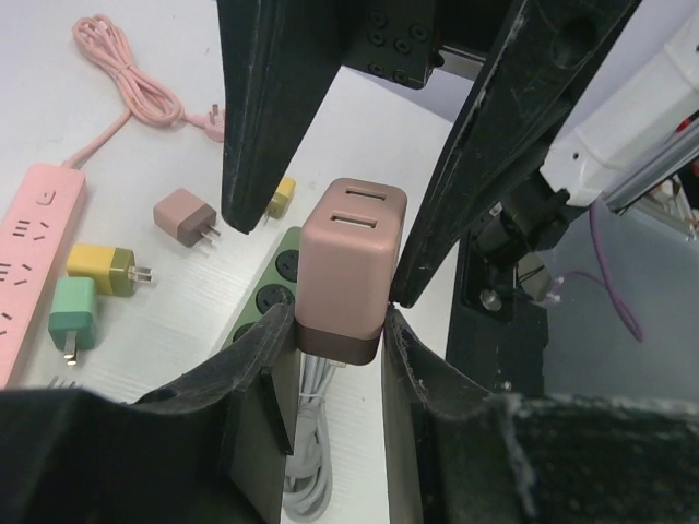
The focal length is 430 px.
Of the spot at pixel (605, 91) and the spot at pixel (343, 22), which has the smaller depth?

The spot at pixel (343, 22)

The spot at pixel (492, 441) to the spot at pixel (343, 22), how far (inches)?

5.9 inches

Please identify which of the spot at pixel (344, 254) and the spot at pixel (103, 312) is nearest the camera.

The spot at pixel (344, 254)

how far away is the spot at pixel (245, 50) from the camera in this shot
(in inches)

4.4 inches

